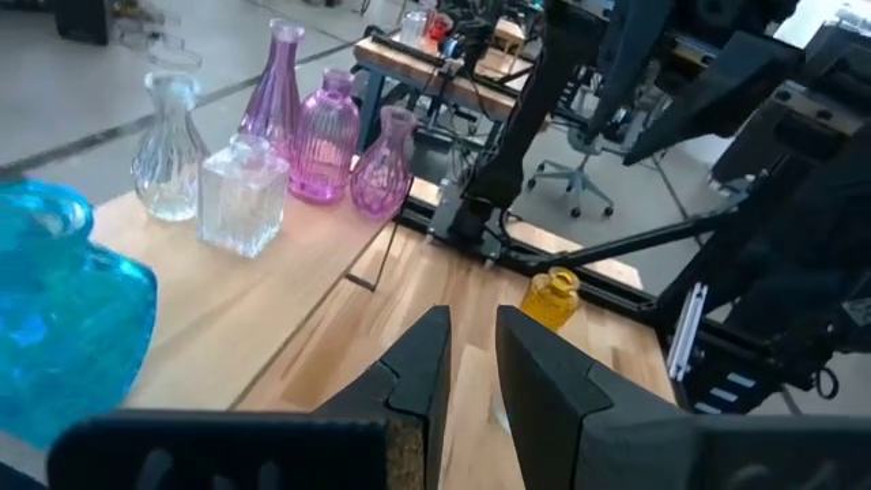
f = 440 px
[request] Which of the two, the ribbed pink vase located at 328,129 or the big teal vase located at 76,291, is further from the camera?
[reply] the ribbed pink vase
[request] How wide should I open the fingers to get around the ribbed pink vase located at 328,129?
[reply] about 55 millimeters
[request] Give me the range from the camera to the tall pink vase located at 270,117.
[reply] about 440 millimeters
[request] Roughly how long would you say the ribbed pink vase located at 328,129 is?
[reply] about 131 millimeters
